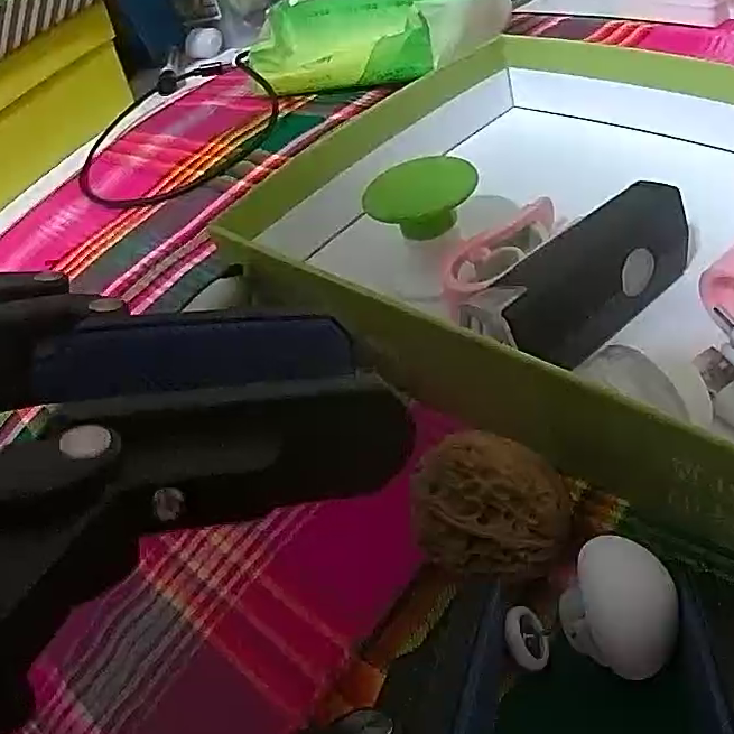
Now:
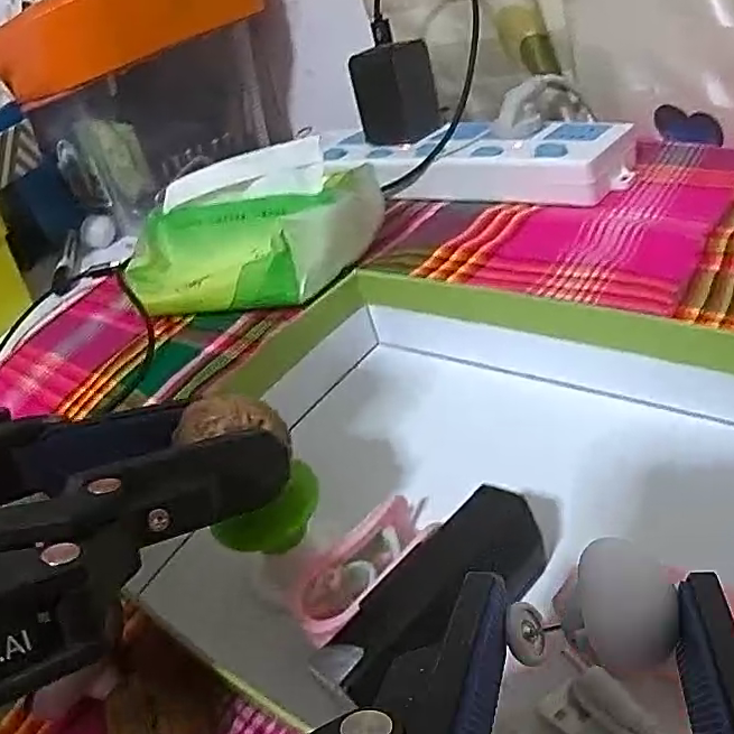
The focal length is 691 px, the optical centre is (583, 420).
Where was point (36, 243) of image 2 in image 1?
[137, 55]
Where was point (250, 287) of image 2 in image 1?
[382, 62]
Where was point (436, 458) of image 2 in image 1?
[576, 189]
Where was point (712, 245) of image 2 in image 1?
out of view
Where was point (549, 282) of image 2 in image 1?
hidden
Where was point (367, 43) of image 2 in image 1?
out of view
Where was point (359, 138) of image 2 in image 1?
out of view
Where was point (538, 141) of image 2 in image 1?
out of view
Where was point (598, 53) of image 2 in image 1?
out of view
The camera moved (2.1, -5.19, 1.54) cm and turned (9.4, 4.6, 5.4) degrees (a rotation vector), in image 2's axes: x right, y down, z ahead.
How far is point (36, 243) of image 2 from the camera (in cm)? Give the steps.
Same point in image 1: (137, 55)
Lens distortion: too large to triangulate
Depth ≈ 46.1 cm
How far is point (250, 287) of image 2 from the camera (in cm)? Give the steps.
Same point in image 1: (382, 62)
Lens distortion: too large to triangulate
Depth ≈ 29.5 cm
